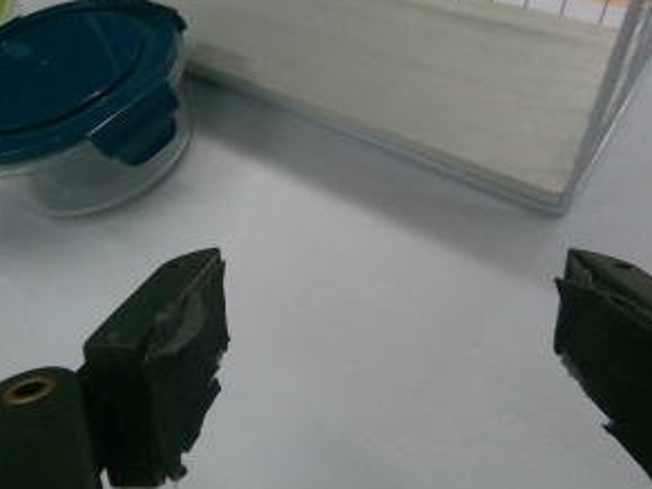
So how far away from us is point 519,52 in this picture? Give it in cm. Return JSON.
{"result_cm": 30.4}
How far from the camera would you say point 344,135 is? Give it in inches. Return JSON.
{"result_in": 12.1}
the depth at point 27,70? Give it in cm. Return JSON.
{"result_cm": 27.7}
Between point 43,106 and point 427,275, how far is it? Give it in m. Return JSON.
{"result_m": 0.213}
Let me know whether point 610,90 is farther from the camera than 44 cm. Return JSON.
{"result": false}
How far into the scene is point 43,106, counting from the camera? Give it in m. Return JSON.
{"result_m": 0.254}
